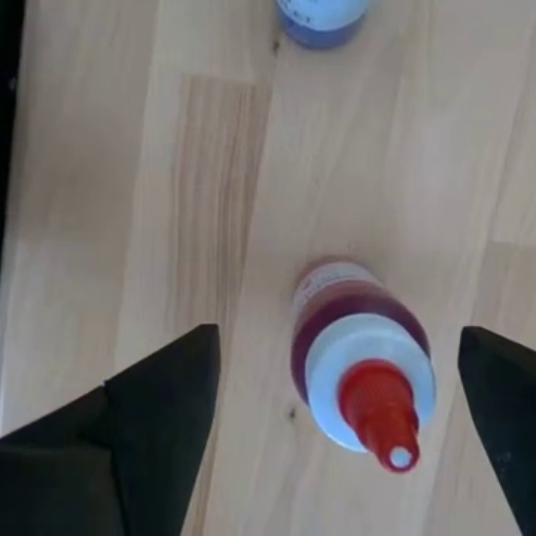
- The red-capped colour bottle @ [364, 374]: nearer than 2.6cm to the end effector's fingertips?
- yes
